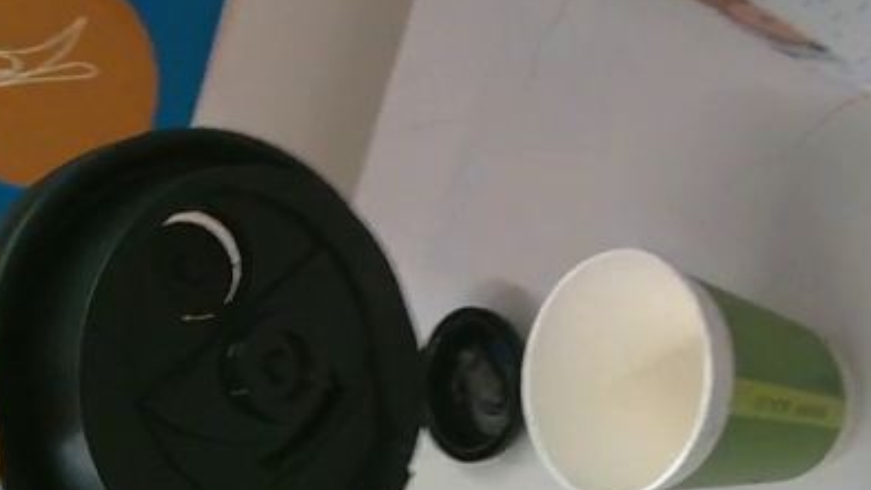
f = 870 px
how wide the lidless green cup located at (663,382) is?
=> 2.9 inches
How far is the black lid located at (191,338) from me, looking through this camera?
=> 5.6 inches
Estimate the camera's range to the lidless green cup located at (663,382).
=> 14.5 inches
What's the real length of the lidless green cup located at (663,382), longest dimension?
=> 4.6 inches
